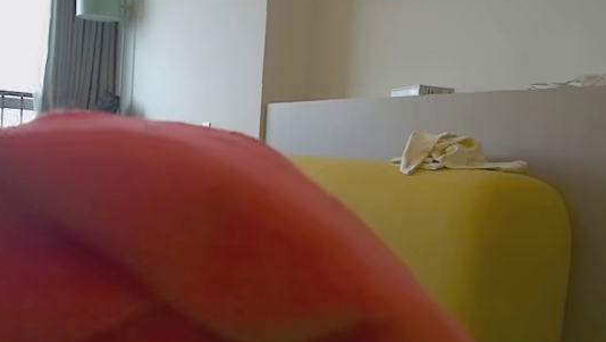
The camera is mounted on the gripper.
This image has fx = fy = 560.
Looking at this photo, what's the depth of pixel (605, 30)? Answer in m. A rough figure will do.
1.51 m
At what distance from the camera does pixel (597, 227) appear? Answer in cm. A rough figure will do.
123 cm
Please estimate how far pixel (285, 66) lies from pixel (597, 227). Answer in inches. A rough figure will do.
57 in
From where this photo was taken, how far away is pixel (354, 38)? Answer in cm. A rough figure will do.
227 cm
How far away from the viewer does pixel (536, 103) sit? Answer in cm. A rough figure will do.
135 cm
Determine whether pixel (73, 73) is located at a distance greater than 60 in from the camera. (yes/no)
yes
